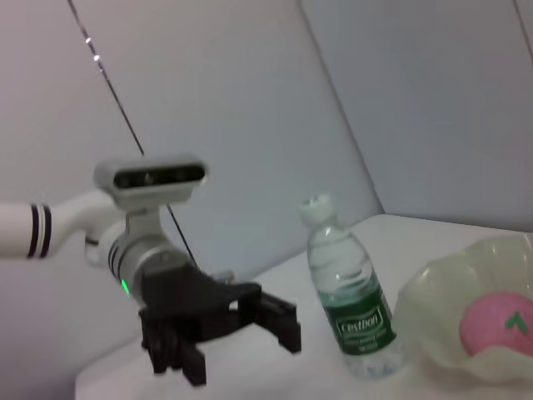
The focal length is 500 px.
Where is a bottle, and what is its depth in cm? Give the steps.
Position in the image: (349, 300)
Edge pixels: (314, 199), (382, 377)
Span in pixels = √((382 − 314)² + (377 − 199)²) = 191 px
Real span ≈ 17.7 cm
Depth = focal length × real span / span in pixels = 500 × 17.7 / 191 = 46.3 cm
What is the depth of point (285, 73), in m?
0.887
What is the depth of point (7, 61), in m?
0.731
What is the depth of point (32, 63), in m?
0.745
